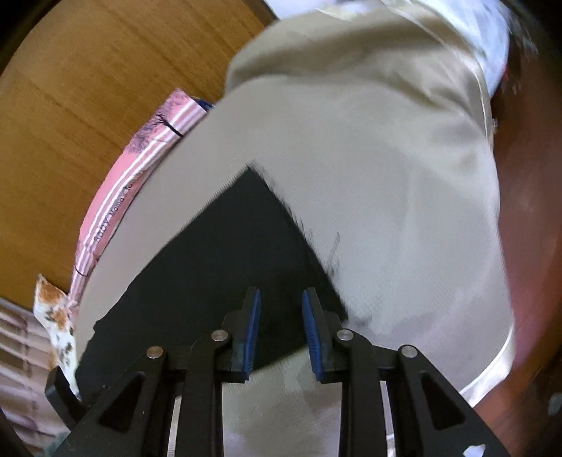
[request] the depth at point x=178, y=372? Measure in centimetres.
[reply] Estimated at 6 cm.
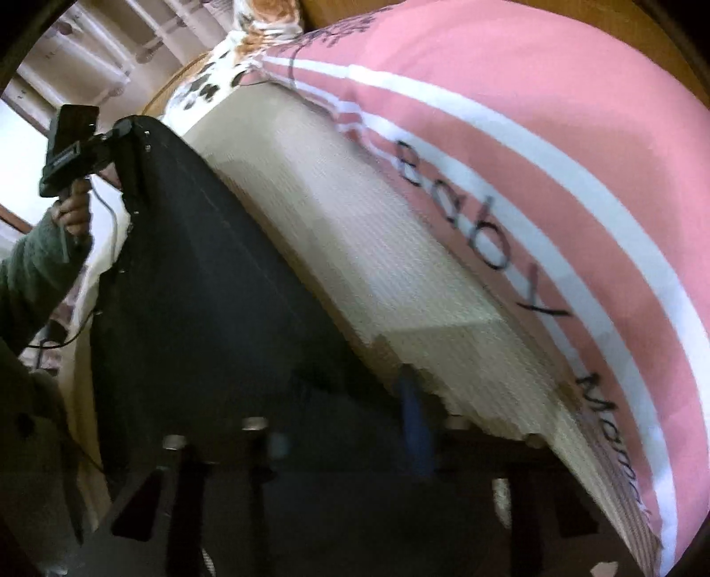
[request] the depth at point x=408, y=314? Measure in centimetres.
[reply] Estimated at 13 cm.
